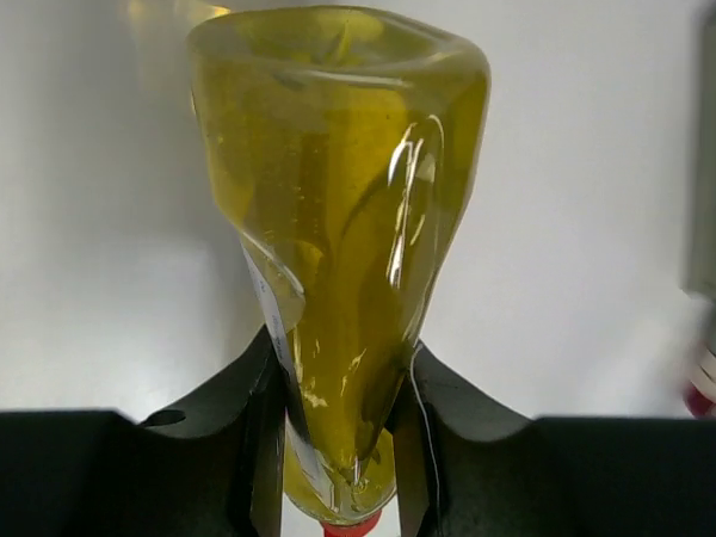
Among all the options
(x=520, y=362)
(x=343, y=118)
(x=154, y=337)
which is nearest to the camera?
(x=343, y=118)

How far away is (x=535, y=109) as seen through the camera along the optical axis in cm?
20.5

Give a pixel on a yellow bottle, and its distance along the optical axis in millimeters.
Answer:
(337, 214), 95 millimeters

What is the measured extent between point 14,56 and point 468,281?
206 mm

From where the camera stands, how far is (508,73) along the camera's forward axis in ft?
0.612

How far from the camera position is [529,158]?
220 millimetres

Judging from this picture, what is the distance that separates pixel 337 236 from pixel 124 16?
8.1cm

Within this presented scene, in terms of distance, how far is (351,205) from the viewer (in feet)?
0.309

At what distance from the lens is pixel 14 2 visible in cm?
10.3

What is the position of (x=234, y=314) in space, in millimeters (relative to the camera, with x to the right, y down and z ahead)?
(-48, 18, 182)

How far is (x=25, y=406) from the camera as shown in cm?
15.8

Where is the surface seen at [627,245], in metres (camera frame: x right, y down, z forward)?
(0.183, -0.016, 0.317)

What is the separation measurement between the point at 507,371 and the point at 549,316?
4.9cm

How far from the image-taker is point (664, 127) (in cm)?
26.2

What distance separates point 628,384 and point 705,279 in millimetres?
160

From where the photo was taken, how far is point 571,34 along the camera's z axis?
0.192 meters

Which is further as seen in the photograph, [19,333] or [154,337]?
[154,337]
